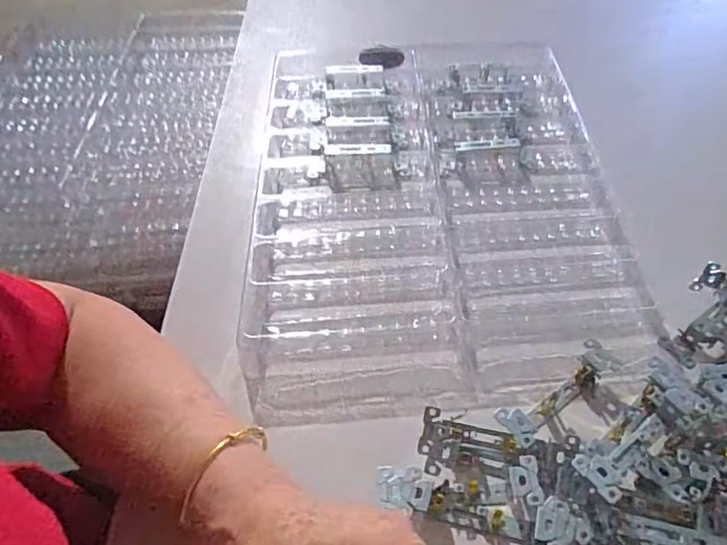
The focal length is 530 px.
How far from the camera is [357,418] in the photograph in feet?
1.31

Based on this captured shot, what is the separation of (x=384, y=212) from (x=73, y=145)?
444 millimetres

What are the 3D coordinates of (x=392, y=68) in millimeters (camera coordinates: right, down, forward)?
(42, -258, 699)

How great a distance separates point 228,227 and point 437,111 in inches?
11.43

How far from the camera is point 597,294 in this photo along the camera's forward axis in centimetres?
45.5

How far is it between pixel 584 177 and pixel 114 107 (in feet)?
2.17

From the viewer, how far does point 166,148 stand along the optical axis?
0.76 meters

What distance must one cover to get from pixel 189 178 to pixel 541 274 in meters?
0.46

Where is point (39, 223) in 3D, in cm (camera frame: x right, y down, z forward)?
(-39.4, -5.8, 72.8)

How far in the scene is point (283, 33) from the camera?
0.83 meters

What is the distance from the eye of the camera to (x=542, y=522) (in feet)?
1.02

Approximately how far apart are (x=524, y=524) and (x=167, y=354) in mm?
273

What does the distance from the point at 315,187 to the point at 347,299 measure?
158 mm

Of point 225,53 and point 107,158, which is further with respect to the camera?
point 225,53

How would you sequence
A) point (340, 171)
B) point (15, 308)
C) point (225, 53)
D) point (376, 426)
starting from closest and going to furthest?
point (15, 308) < point (376, 426) < point (340, 171) < point (225, 53)

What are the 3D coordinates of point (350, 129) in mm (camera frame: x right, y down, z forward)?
(-10, -157, 613)

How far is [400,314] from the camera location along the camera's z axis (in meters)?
0.46

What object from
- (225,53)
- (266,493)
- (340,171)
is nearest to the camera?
(266,493)

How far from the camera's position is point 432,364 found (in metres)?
0.42

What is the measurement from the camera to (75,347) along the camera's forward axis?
1.254 ft

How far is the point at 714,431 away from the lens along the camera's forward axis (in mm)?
336

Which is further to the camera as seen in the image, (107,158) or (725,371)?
(107,158)

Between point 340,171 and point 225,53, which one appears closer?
point 340,171
